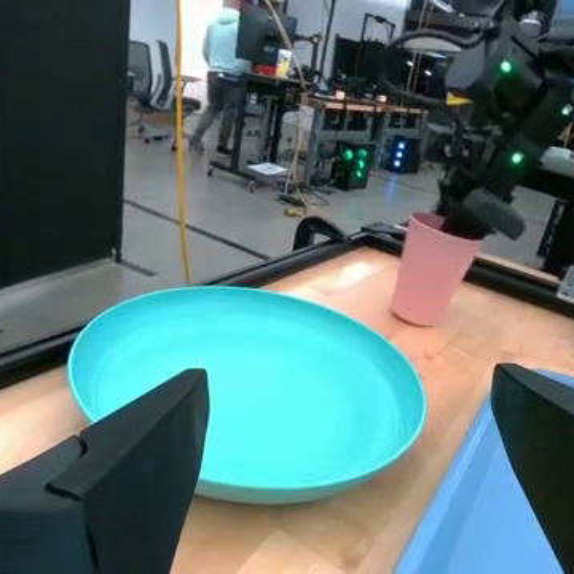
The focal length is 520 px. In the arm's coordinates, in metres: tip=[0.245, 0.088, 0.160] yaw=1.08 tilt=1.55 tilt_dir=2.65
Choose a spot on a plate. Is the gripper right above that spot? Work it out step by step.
Plate: pixel (249, 383)
Where the gripper would land: below the picture
Gap right in the picture ≈ -0.018 m
Gap up in the picture ≈ 0.257 m
Picture right, in the arm's axes = (cos(yaw), sin(yaw)) = (cos(1.08), sin(1.08)) = (0.471, 0.882)
Picture up, in the arm's axes = (-sin(yaw), cos(yaw)) = (-0.882, 0.471)
Move = gap right × picture right + gap up × picture up = -0.018 × (0.471, 0.882) + 0.257 × (-0.882, 0.471) = (-0.235, 0.105) m
Goal = tip + move = (0.245, 0.088) + (-0.235, 0.105) = (0.010, 0.193) m
Length of the move = √((-0.235)² + 0.105²) = 0.257 m
Lined up (within 0.02 m)? 0.257 ≥ 0.02, so no
